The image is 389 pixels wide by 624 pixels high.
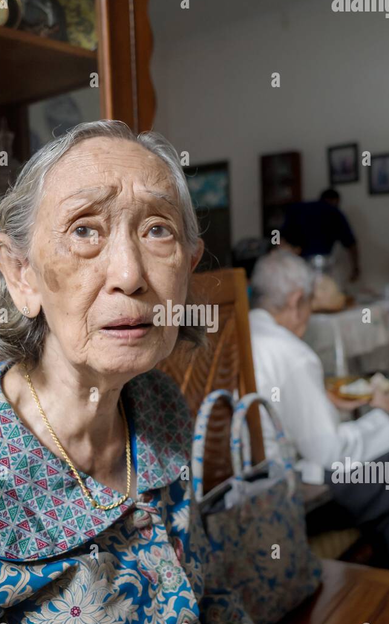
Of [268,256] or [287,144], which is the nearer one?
[268,256]

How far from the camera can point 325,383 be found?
228 cm

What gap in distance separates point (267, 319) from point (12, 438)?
4.69ft

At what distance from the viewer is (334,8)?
8.76 ft

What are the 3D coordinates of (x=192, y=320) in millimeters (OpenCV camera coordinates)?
(-3, 13, 846)

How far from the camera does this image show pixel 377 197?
8.77 ft

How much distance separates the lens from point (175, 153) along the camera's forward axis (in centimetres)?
74

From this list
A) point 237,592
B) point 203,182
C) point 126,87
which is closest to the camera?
point 237,592

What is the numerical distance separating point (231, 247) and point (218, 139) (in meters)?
0.58

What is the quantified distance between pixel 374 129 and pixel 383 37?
382 millimetres

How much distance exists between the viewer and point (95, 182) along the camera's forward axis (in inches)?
24.8

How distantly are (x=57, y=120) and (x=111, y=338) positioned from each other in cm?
76

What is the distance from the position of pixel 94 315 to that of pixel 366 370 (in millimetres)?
2151

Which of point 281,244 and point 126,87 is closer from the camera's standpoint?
point 126,87

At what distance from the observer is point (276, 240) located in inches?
100

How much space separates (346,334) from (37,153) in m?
2.03

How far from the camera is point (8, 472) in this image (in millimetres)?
631

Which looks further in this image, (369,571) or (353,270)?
(353,270)

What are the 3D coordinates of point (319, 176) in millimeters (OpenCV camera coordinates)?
(596, -647, 2815)

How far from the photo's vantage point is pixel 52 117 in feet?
4.01

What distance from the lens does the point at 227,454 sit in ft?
5.15

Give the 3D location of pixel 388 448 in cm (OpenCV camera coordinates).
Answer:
(64, 45, 190)

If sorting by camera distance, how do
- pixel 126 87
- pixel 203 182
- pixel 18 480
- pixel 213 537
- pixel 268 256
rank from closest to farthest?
pixel 18 480, pixel 213 537, pixel 126 87, pixel 268 256, pixel 203 182
